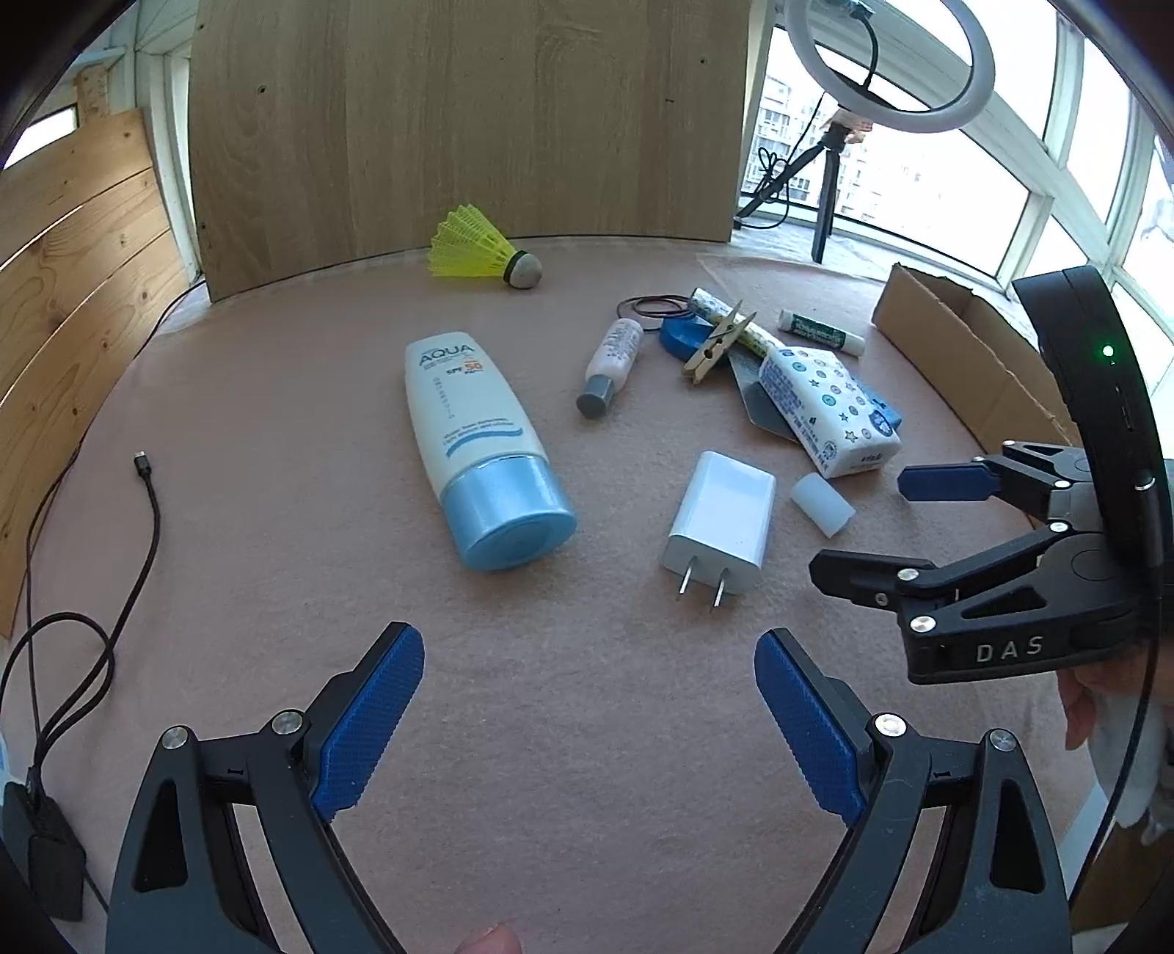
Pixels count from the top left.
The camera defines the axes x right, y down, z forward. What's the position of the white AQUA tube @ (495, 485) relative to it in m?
[-0.032, -0.005, 0.153]
